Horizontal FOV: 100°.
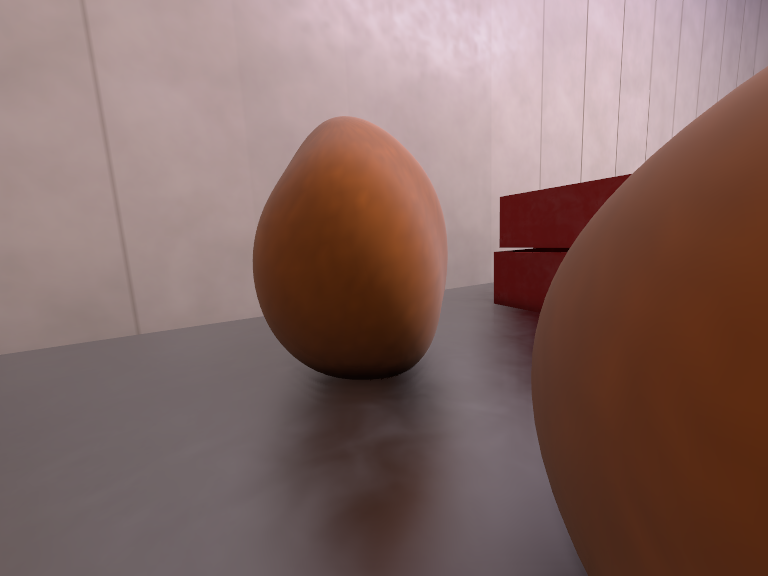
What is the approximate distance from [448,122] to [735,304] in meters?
1.255

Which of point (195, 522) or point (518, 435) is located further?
point (518, 435)

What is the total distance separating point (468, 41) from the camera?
1.162m

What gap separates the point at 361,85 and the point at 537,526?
1.117 metres

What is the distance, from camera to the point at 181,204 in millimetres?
806

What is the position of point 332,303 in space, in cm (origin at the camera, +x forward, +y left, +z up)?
(33.3, 5.3, -1.6)

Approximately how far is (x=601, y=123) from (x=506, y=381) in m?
1.756

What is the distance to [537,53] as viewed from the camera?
1330mm

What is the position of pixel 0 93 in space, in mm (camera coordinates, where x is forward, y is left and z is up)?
(643, 766, 388)

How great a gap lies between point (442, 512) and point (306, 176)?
1.008 feet

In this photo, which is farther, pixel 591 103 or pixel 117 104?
pixel 591 103

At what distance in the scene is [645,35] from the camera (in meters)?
1.685

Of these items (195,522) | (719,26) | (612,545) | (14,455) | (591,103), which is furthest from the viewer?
(719,26)

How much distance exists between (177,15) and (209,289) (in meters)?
0.656

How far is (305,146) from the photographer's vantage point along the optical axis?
14.11 inches

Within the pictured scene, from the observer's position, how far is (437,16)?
3.579 ft

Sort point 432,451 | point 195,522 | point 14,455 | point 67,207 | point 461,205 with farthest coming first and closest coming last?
1. point 461,205
2. point 67,207
3. point 14,455
4. point 432,451
5. point 195,522

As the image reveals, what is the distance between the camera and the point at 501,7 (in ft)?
3.989

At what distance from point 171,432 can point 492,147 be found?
4.391ft

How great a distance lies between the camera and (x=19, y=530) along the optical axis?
224 mm

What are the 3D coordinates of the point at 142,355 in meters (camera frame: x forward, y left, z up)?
(0.587, 0.440, -0.123)

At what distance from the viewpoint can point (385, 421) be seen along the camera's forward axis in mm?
335

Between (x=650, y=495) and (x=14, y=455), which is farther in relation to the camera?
(x=14, y=455)
